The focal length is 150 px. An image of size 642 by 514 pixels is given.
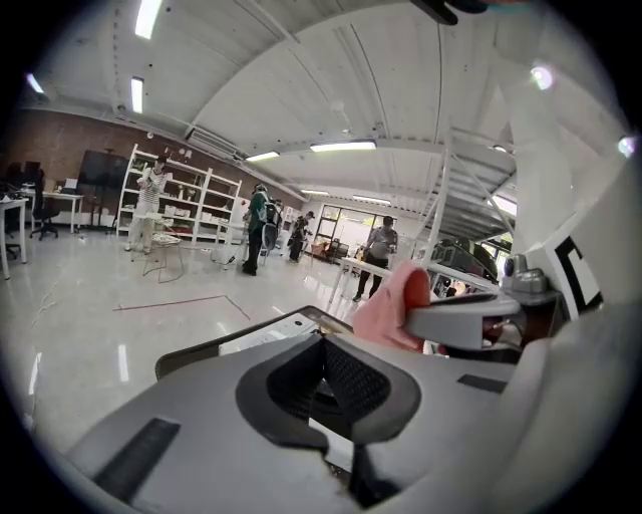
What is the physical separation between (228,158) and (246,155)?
0.57 meters

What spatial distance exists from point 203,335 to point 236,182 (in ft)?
15.43

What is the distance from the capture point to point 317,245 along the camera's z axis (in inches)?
216.27

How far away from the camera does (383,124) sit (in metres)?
1.74

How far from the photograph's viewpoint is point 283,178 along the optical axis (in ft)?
16.68

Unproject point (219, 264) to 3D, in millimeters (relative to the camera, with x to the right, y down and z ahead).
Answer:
(-1880, 96, 2464)

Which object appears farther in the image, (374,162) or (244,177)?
(244,177)

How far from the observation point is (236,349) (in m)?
0.26

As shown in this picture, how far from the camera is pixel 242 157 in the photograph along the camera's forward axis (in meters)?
3.63

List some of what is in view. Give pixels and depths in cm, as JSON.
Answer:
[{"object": "stove", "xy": [270, 337], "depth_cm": 32.5}]

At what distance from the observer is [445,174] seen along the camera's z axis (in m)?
0.63

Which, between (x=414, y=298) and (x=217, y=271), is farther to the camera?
(x=217, y=271)

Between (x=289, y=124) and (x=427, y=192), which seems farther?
(x=427, y=192)

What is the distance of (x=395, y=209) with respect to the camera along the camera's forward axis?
4.88 meters

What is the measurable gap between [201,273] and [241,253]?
5.758 ft

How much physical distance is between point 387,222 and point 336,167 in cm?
208.3

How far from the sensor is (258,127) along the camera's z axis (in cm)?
242.5

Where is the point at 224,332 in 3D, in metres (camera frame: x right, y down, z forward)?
(-0.843, 0.637, 1.100)
